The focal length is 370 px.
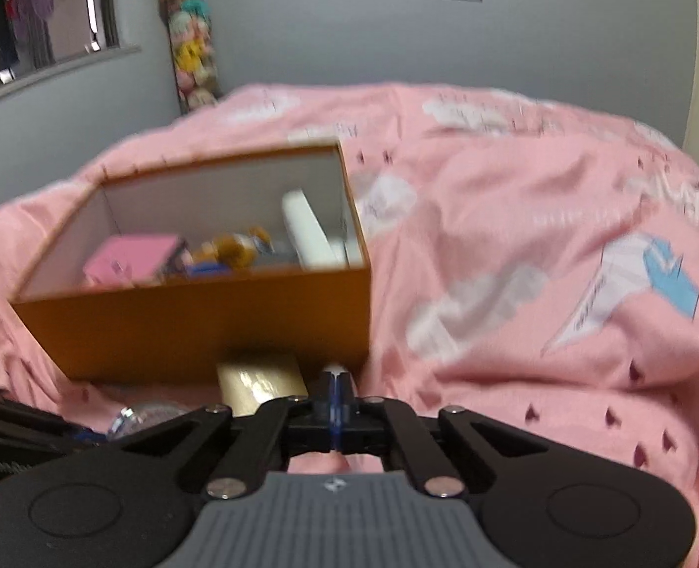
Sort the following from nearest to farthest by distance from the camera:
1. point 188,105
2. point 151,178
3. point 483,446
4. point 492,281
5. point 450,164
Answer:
point 483,446 → point 492,281 → point 151,178 → point 450,164 → point 188,105

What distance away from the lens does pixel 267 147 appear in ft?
1.24

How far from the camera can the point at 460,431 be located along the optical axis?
8.0 centimetres

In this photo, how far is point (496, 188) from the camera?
38.8cm

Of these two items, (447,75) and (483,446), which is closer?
(483,446)

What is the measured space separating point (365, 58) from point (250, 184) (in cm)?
187.4

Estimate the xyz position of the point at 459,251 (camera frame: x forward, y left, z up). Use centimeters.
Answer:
(33.2, -10.1, 3.0)

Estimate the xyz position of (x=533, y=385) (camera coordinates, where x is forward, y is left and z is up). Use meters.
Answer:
(0.209, -0.117, -0.064)

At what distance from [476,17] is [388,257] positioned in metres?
1.97

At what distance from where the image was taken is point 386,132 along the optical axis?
720mm

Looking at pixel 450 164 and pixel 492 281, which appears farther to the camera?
pixel 450 164

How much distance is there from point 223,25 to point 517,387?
2.47 meters

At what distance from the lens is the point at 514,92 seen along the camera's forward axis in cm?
176.7

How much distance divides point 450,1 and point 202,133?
1666mm

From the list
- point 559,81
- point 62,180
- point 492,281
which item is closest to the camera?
point 492,281

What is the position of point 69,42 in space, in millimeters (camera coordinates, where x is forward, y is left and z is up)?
(1559, 1895, 1682)

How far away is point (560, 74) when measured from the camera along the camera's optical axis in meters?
1.61

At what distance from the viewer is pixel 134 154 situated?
73.8 centimetres

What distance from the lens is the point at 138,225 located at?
412mm

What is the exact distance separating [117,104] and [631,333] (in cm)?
219.2

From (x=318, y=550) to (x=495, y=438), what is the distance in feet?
0.17

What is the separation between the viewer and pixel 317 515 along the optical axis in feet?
0.16

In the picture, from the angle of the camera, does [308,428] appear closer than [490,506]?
No
